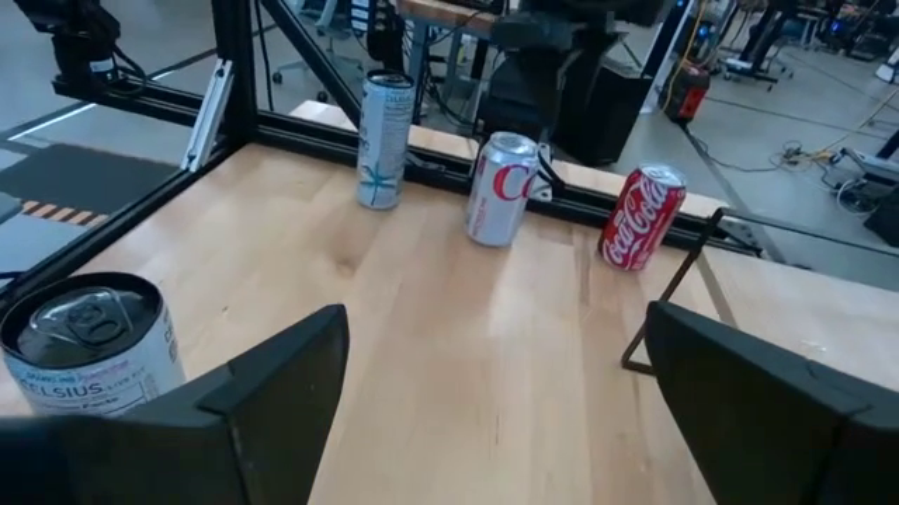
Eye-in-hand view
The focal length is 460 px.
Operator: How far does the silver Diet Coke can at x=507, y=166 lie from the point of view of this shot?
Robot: 18.8 in.
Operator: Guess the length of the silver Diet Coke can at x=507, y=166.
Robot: 5.2 in.
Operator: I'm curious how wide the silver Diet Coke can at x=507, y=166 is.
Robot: 2.5 in.
